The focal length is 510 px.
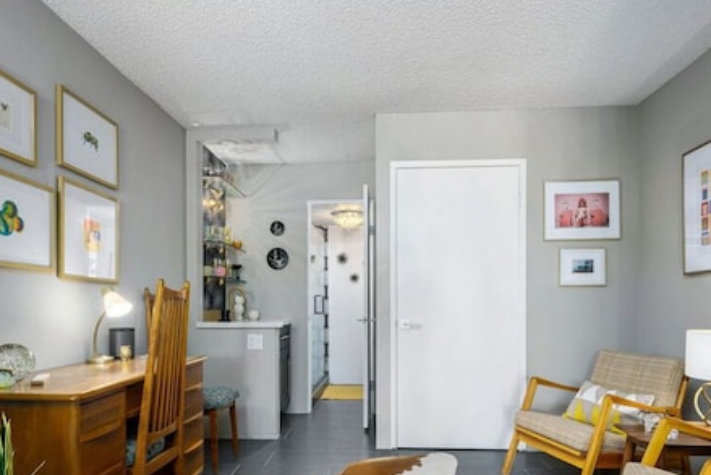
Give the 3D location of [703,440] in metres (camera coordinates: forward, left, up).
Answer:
(2.35, -1.56, -0.92)

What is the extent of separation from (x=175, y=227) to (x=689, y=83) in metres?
3.52

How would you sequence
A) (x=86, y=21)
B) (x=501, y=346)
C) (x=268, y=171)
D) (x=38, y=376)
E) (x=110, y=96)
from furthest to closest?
1. (x=268, y=171)
2. (x=501, y=346)
3. (x=110, y=96)
4. (x=86, y=21)
5. (x=38, y=376)

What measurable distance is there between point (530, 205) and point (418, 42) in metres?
1.57

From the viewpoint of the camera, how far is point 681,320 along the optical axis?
320cm

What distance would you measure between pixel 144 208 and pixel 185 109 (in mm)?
841

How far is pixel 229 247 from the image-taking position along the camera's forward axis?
506cm

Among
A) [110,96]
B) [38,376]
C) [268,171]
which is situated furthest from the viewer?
[268,171]

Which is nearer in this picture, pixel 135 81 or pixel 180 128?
pixel 135 81

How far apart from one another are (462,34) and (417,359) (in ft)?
7.16

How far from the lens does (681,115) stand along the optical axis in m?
3.31

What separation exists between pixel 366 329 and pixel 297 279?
116 cm

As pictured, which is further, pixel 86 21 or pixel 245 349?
pixel 245 349

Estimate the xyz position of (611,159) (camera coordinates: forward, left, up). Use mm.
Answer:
(3839, -1818, 543)

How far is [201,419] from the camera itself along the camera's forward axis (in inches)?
114

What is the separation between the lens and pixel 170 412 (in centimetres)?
225

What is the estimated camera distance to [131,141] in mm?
3250

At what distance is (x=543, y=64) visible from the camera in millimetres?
3164

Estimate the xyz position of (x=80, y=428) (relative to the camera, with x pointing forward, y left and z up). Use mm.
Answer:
(1695, 970, -673)

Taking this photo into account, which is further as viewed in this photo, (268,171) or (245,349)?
(268,171)

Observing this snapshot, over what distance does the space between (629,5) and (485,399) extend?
8.42 ft

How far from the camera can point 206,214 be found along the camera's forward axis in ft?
14.5

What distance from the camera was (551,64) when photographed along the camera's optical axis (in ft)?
10.4
